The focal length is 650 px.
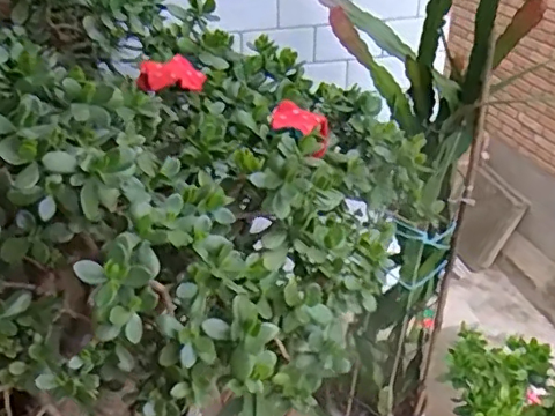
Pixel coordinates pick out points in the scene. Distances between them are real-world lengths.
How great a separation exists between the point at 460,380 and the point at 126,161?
48.57 inches

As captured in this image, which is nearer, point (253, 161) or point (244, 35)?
point (253, 161)

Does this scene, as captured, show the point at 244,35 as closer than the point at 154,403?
No

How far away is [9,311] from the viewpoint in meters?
0.80

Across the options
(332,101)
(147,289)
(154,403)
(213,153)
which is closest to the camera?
(147,289)

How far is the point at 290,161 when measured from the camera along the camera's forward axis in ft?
2.69

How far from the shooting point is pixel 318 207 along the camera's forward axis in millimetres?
893

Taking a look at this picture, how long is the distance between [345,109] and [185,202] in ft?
1.44

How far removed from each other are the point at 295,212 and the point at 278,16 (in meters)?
0.82

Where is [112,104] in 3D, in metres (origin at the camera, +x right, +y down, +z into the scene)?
(-0.211, -0.132, 0.827)

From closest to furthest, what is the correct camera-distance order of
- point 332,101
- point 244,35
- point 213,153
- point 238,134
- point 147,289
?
point 147,289, point 213,153, point 238,134, point 332,101, point 244,35

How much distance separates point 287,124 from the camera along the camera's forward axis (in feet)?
3.02

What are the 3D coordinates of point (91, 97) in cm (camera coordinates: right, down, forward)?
(-23.2, -13.8, 80.8)

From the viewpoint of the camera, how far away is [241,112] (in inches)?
41.21

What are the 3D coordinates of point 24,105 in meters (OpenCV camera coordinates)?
(-0.291, -0.118, 0.742)

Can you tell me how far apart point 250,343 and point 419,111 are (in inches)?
32.01

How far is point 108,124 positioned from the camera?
32.29 inches

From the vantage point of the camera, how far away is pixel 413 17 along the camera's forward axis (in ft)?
5.32

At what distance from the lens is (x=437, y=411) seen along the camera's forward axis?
2.12 meters

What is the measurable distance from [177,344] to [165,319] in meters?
0.04

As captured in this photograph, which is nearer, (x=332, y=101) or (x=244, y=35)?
(x=332, y=101)

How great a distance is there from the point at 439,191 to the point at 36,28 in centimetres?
85.9

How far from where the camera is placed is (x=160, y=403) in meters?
0.81
